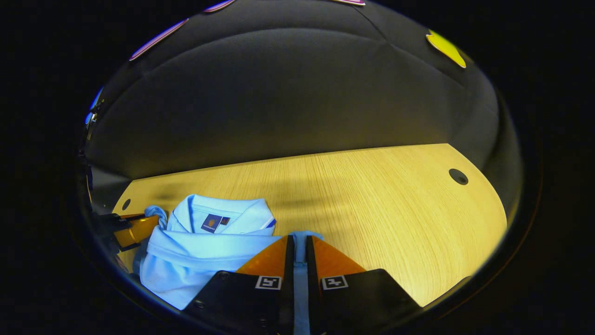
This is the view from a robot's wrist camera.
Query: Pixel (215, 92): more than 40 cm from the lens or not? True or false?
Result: False.
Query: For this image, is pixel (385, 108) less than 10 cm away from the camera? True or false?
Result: False.
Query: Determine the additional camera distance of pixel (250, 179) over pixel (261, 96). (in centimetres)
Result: 7.4
